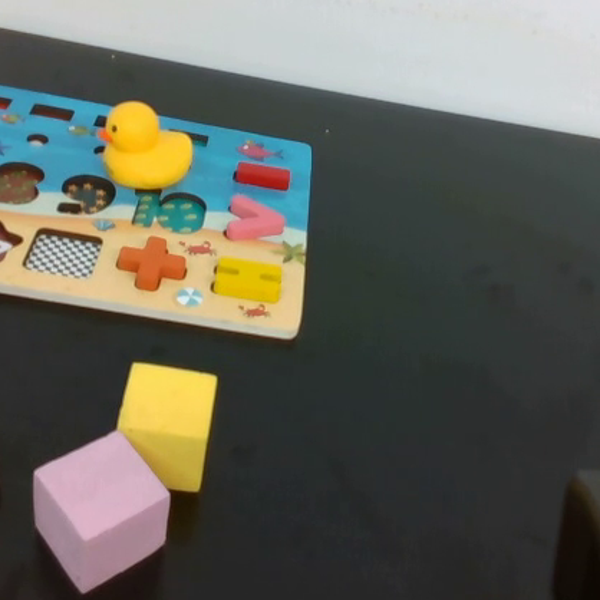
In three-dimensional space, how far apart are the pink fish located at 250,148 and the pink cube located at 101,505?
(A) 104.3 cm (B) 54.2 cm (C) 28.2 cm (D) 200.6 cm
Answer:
C
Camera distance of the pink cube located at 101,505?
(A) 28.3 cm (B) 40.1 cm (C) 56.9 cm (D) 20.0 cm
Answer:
A
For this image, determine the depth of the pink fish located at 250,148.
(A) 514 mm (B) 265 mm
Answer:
A
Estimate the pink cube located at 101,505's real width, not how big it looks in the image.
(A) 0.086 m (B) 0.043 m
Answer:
B
